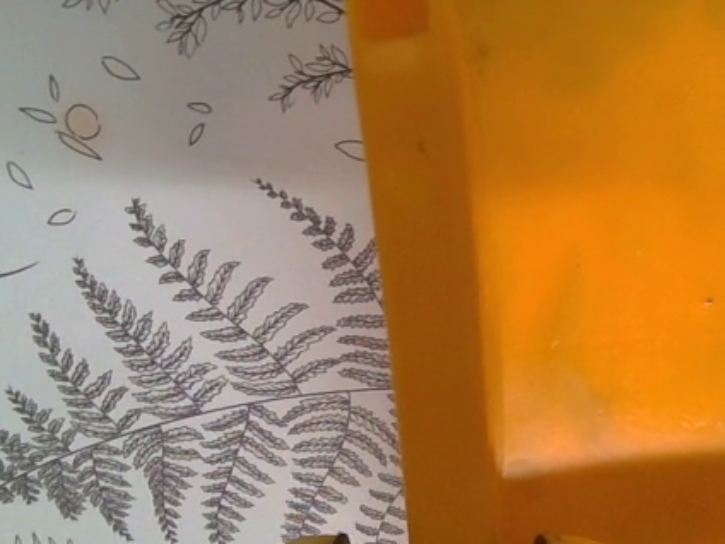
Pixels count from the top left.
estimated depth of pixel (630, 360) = 14.2cm
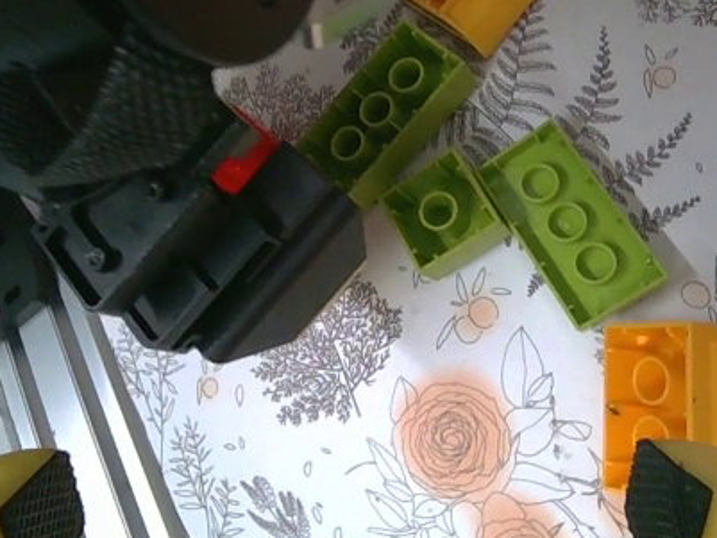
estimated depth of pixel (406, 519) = 24.4cm
